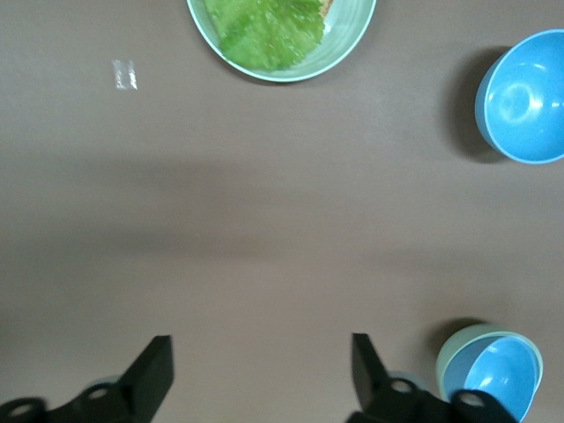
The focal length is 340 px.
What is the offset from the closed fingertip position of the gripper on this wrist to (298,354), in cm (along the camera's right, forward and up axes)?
(2.9, 31.4, -13.3)

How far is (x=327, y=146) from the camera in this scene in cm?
40.7

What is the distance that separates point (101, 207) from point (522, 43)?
0.49m

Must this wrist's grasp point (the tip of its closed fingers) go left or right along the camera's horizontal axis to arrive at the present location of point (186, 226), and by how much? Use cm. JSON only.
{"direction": "left", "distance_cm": 11.2}

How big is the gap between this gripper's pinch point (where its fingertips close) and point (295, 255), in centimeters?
27.7

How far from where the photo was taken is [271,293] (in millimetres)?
452

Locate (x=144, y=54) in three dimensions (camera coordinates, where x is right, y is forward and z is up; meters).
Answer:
(-0.154, 0.373, 0.177)

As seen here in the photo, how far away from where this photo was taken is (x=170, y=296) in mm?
447

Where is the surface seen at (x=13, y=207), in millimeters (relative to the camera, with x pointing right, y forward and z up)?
(-327, 408, 9)

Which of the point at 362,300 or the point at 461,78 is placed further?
the point at 362,300

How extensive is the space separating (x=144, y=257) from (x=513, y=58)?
0.48 meters

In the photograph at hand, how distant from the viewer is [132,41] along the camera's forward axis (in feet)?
1.21

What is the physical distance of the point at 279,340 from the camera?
1.546 ft

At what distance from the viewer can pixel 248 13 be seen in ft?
1.11

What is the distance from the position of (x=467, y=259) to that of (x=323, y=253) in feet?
0.64

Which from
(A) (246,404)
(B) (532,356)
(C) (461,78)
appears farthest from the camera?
(A) (246,404)

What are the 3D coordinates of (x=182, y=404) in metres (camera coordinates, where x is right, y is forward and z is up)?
(-0.148, 0.491, -0.275)

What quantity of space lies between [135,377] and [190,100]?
0.33m

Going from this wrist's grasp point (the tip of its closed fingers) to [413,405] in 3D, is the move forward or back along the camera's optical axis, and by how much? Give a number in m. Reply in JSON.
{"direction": "back", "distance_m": 0.065}

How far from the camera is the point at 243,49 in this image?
0.35 m

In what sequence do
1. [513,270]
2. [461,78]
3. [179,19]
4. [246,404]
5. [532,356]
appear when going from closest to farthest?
[179,19]
[461,78]
[532,356]
[513,270]
[246,404]

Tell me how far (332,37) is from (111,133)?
0.889ft

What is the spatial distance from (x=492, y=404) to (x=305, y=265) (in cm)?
35.0

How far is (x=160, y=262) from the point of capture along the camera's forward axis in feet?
1.43

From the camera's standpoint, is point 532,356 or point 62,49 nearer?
point 62,49

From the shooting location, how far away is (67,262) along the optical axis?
42.9 cm

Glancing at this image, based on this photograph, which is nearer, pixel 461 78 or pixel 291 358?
pixel 461 78
